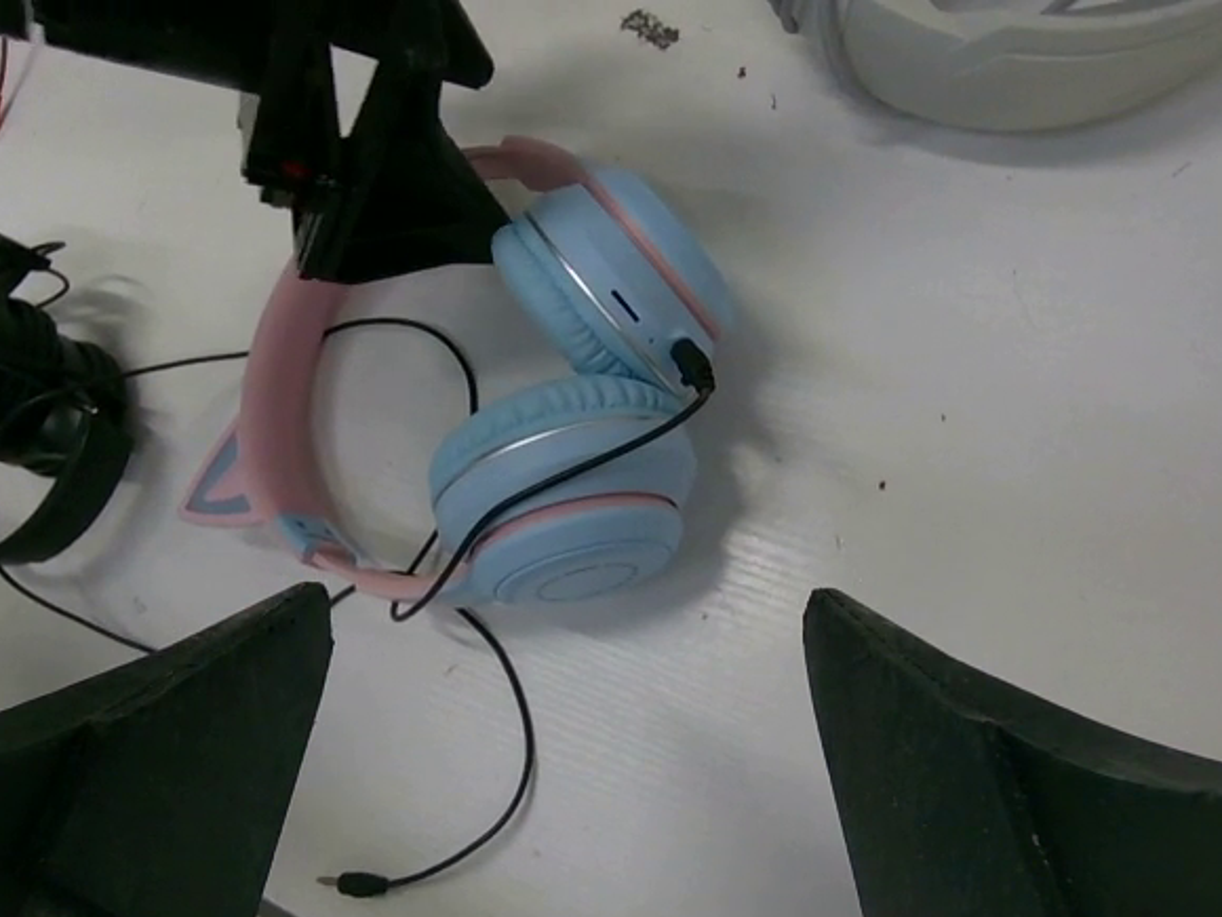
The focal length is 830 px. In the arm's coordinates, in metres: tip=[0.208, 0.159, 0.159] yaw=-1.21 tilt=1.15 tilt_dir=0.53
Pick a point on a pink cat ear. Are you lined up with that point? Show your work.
Pink cat ear: pixel (220, 504)
Spot straight below the gripper: (737, 656)
Gap right in the picture ≈ -0.201 m
Gap up in the picture ≈ 0.063 m
Picture right, in the arm's axes = (cos(yaw), sin(yaw)) = (cos(-1.21), sin(-1.21)) = (0.353, -0.936)
Picture up, in the arm's axes = (-sin(yaw), cos(yaw)) = (0.936, 0.353)
Move = gap right × picture right + gap up × picture up = -0.201 × (0.353, -0.936) + 0.063 × (0.936, 0.353) = (-0.012, 0.210) m
New position = tip + move = (0.208, 0.159) + (-0.012, 0.210) = (0.196, 0.369) m
Distance to move = √((-0.012)² + 0.210²) = 0.210 m
Lined up (within 0.02 m)? 0.210 ≥ 0.02, so no
